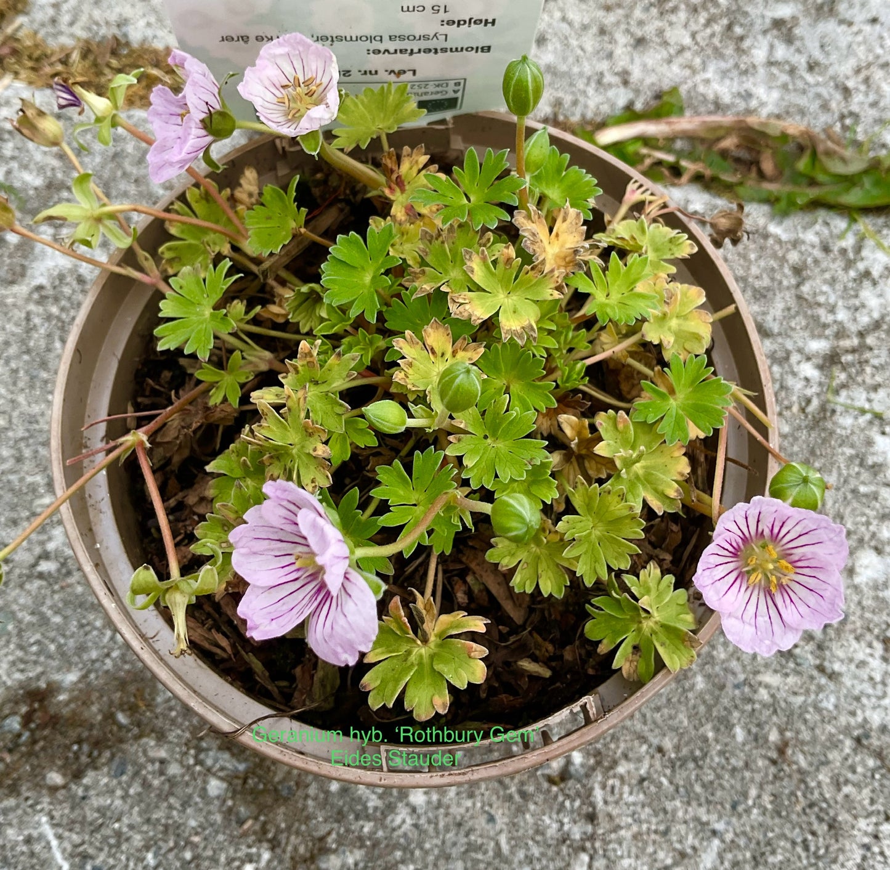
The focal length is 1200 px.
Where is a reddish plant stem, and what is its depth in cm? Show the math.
Pixel: (85, 259)
Endpoints: (9, 229), (164, 282)
Size in pixels = sqrt((164 - 9)**2 + (282 - 229)**2) = 164 px
True size ~ 3.0 cm
Depth = focal length * true size / size in pixels = 1200 * 3.0 / 164 = 22.0 cm
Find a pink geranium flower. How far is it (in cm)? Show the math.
Pixel: (302, 576)
Endpoints: (262, 487), (353, 663)
Size in pixels = sqrt((353 - 262)**2 + (663 - 487)**2) = 198 px
True size ~ 3.1 cm
Depth = focal length * true size / size in pixels = 1200 * 3.1 / 198 = 18.8 cm
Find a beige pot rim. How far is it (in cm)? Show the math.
Pixel: (115, 519)
Endpoints: (67, 524), (772, 418)
Size in pixels = sqrt((772 - 67)**2 + (524 - 418)**2) = 713 px
True size ~ 13.6 cm
Depth = focal length * true size / size in pixels = 1200 * 13.6 / 713 = 22.9 cm
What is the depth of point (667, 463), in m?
0.217
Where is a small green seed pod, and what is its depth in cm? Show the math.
Pixel: (522, 86)
Endpoints: (521, 117), (524, 54)
Size in pixels = sqrt((524 - 521)**2 + (117 - 54)**2) = 63 px
True size ~ 1.1 cm
Depth = focal length * true size / size in pixels = 1200 * 1.1 / 63 = 21.0 cm
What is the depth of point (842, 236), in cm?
30.7
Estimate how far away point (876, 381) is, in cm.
29.6
